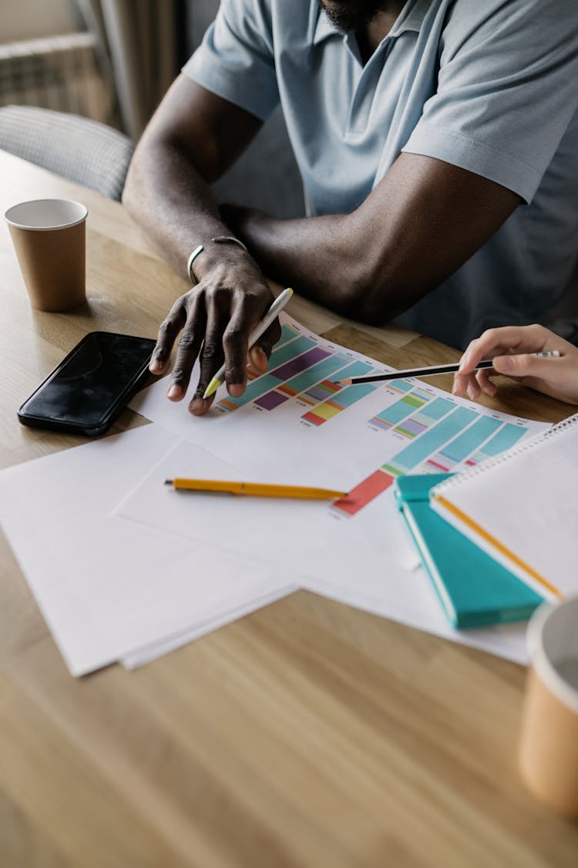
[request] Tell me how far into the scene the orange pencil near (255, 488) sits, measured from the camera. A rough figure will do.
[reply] Along the camera's viewing axis, the orange pencil near (255, 488) is 87 cm out.
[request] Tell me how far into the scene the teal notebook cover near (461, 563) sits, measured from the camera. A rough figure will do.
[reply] Along the camera's viewing axis, the teal notebook cover near (461, 563) is 80 cm out.
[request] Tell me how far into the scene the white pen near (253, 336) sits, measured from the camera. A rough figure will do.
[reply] Along the camera's viewing axis, the white pen near (253, 336) is 103 cm out.
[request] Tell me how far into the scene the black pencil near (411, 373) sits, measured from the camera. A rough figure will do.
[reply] Along the camera's viewing axis, the black pencil near (411, 373) is 101 cm out.
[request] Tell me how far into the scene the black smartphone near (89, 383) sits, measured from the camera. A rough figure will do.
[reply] Along the camera's viewing axis, the black smartphone near (89, 383) is 98 cm out.
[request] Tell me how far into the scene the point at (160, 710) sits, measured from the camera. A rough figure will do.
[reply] Along the camera's viewing axis, the point at (160, 710) is 73 cm out.
